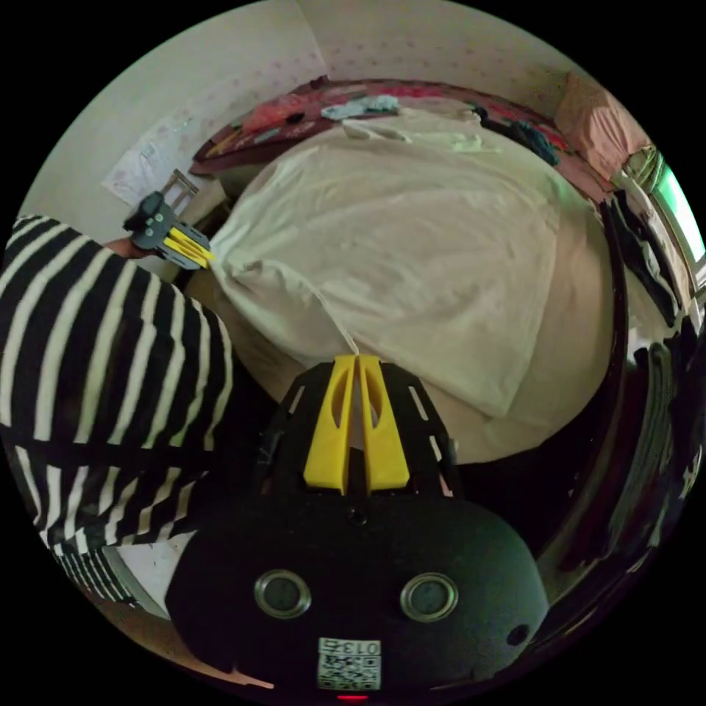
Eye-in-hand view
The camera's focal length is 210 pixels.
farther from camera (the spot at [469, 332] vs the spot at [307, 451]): the spot at [469, 332]
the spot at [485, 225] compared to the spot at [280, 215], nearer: the spot at [485, 225]
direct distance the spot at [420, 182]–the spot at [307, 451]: 46 cm
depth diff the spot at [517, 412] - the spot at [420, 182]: -8 cm
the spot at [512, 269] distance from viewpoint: 24 cm
